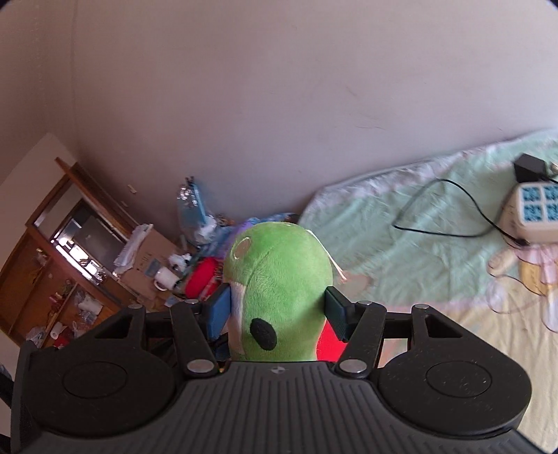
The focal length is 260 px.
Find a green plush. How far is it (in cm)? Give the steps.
Pixel: (278, 268)
Endpoints: (231, 291), (324, 291)
Apparent span = 324 - 231 = 93 px
Physical span ≈ 4.6 cm
Distance = focal length · physical span / apparent span = 260 · 4.6 / 93 = 12.9 cm
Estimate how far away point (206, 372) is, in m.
0.054
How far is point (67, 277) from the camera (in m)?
1.950
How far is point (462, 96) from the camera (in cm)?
36.5
